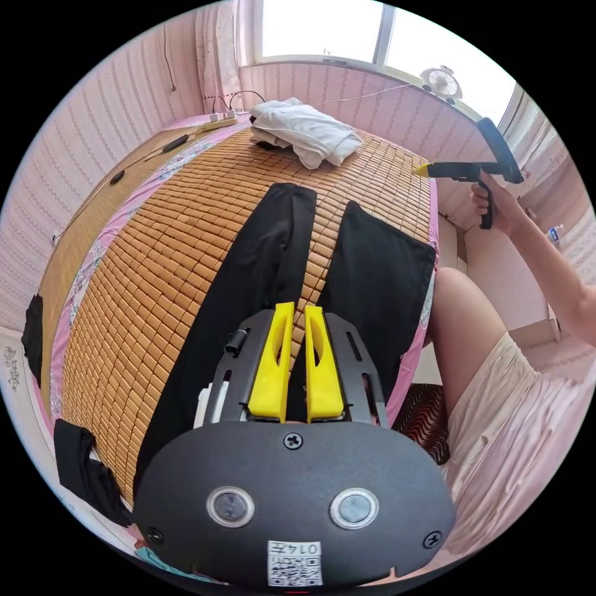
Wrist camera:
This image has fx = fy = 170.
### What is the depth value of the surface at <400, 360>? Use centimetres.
The surface at <400, 360> sits about 29.6 centimetres away.

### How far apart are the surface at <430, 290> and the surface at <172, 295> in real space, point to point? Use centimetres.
Around 58.6 centimetres.

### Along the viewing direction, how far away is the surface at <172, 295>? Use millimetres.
Somewhere near 324 millimetres.

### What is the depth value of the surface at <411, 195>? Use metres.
About 0.460 metres.

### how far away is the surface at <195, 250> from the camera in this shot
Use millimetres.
About 358 millimetres from the camera.

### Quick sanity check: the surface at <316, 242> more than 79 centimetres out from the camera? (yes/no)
No

